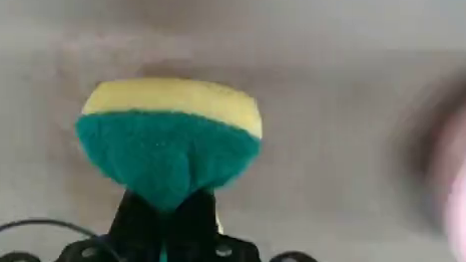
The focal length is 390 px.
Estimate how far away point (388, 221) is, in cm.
25.7
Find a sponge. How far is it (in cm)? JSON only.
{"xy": [169, 137], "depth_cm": 13.5}
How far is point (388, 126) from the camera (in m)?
0.23
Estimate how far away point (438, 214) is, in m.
0.26
